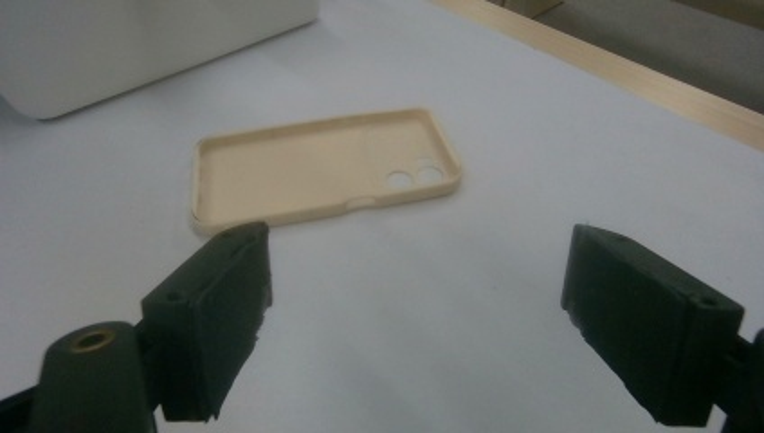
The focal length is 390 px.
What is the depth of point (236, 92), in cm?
31.4
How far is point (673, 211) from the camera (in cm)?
24.4
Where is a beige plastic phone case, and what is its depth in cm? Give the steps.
Position in the image: (292, 174)
Opposite edges: (194, 188), (449, 149)
Apparent size = sqrt((449 - 194)**2 + (188 - 149)**2) = 258 px
Actual size ~ 16.9 cm
Depth = focal length * actual size / apparent size = 390 * 16.9 / 258 = 25.5 cm
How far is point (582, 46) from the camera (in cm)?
41.1
